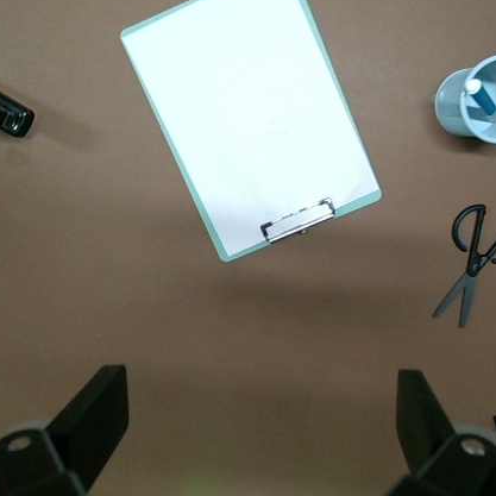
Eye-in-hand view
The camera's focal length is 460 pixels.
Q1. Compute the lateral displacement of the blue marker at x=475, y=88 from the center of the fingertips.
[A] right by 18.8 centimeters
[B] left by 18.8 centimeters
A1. A

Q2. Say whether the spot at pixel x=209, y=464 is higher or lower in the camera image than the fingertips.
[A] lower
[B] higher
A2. A

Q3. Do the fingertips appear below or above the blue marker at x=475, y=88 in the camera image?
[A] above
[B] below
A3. B

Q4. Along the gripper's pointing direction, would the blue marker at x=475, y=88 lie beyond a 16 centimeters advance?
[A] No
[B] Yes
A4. B

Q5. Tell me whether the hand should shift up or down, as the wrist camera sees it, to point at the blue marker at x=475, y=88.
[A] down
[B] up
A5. B

